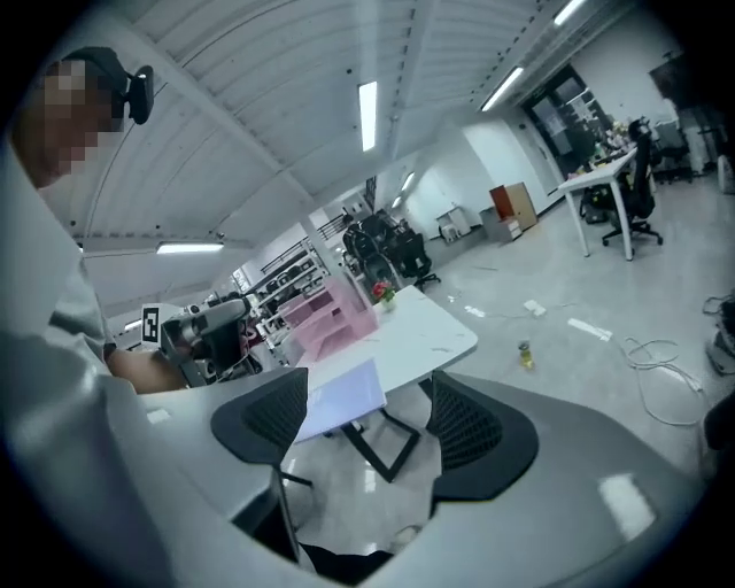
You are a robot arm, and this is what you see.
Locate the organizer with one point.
(327,322)
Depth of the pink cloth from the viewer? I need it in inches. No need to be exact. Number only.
pink cloth not visible
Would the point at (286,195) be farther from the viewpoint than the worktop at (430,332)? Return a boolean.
true
